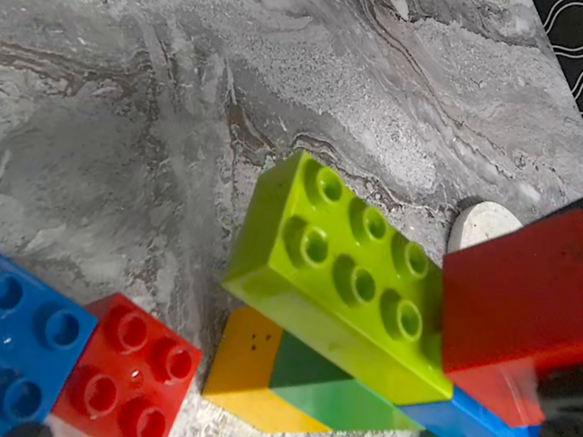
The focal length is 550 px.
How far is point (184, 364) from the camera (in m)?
0.154
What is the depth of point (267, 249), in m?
0.120
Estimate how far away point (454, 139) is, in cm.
38.8
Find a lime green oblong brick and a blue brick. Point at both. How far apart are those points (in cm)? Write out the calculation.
Lime green oblong brick: pixel (326, 269), depth ≈ 12.6 cm
Blue brick: pixel (7, 340), depth ≈ 12.7 cm
Offset in the image plane ≈ 7.6 cm
Depth offset = 12.7 − 12.6 = 0.1 cm
Total distance = √(offset in the image plane² + depth offset²) = √(7.6² + 0.1²) = 7.6 cm
